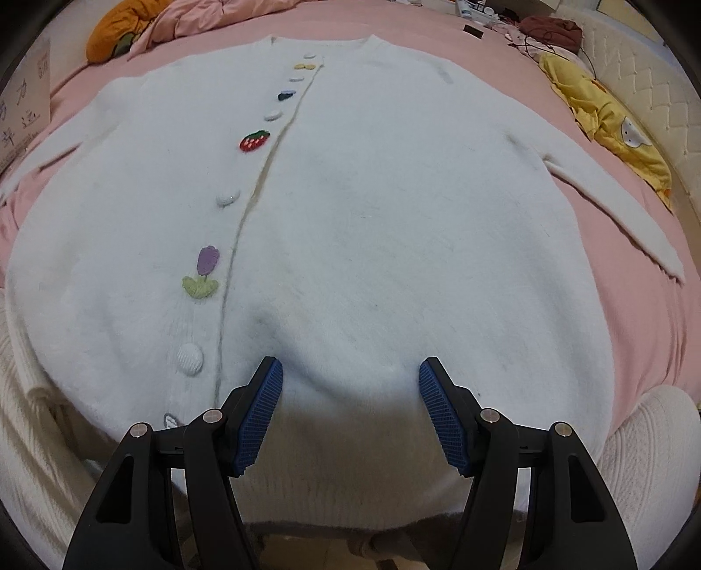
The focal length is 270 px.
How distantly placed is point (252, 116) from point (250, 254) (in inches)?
5.33

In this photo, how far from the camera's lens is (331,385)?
11.1 centimetres

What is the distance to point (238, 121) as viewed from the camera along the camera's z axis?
6.68 inches

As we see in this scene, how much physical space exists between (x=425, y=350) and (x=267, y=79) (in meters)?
0.289

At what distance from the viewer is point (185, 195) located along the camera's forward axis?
0.137 meters

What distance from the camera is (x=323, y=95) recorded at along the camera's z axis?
7.58 inches

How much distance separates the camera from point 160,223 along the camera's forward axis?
129 millimetres

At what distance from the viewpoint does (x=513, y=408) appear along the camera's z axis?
0.366 feet

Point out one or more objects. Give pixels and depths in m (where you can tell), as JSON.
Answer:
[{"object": "pink bed", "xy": [649, 307]}, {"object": "white cardigan", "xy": [351, 219], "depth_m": 0.143}]

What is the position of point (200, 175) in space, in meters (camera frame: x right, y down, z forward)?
(-0.096, -0.077, 0.143)

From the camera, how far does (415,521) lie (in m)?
0.091

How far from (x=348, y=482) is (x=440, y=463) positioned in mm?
43

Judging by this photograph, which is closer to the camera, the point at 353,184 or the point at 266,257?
the point at 266,257

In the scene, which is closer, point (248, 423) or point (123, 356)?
point (248, 423)

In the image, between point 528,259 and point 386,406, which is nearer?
point 386,406

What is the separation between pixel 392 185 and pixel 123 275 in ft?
0.567

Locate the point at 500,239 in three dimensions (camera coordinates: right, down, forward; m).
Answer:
(0.095, -0.034, 0.148)

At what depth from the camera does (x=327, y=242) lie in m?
0.136
